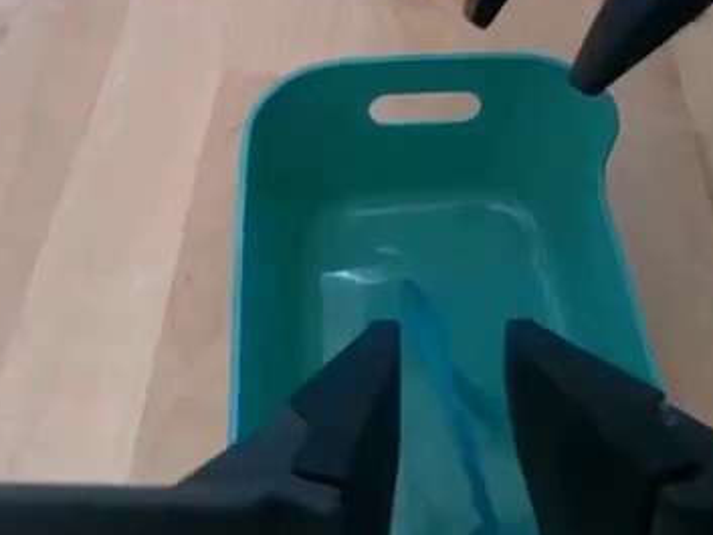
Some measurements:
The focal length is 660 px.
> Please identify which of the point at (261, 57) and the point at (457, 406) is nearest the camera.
the point at (457, 406)
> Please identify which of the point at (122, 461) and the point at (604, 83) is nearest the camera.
the point at (604, 83)
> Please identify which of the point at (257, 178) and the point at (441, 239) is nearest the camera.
the point at (257, 178)
